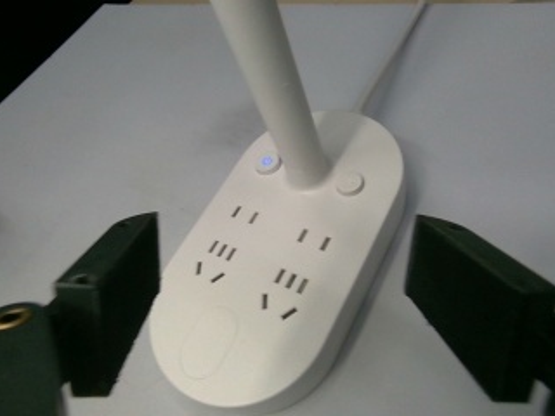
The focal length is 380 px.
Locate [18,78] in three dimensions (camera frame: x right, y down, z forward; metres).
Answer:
(-0.416, -0.208, 0.568)

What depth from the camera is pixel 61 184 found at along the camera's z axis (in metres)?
0.34

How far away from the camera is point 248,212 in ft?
0.70

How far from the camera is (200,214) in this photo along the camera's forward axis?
0.26 meters

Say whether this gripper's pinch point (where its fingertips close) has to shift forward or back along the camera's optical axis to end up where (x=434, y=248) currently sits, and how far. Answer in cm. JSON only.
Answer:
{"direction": "back", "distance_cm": 2.1}

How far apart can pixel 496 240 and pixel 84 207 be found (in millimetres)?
297

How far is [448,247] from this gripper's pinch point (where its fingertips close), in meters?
0.05

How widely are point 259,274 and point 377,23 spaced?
246 millimetres

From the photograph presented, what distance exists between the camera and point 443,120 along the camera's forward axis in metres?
0.25

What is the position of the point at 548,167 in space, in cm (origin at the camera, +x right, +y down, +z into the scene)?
(14.2, -2.1, 21.0)

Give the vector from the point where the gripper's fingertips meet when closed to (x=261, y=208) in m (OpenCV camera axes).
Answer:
(-0.009, -0.006, 0.099)

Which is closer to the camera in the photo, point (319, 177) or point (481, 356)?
point (481, 356)

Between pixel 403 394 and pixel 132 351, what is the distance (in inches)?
5.94

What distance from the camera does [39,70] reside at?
0.51m

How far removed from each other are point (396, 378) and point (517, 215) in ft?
0.34

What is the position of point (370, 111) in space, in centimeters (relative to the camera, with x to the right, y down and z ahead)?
(6.4, -6.7, 26.9)

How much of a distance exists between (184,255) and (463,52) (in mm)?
235

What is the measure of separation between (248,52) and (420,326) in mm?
145

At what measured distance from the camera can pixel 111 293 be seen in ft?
0.23

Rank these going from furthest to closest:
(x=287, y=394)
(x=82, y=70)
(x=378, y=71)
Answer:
(x=82, y=70) → (x=378, y=71) → (x=287, y=394)

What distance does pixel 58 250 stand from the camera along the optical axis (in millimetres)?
290

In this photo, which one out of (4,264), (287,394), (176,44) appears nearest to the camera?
(287,394)

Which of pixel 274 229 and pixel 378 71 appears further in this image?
pixel 378 71

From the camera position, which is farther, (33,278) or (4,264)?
(4,264)

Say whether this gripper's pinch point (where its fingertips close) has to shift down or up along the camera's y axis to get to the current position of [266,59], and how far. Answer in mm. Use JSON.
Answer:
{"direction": "up", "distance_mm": 63}

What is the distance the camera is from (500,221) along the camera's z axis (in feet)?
0.66

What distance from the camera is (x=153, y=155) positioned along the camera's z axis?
31.7 cm
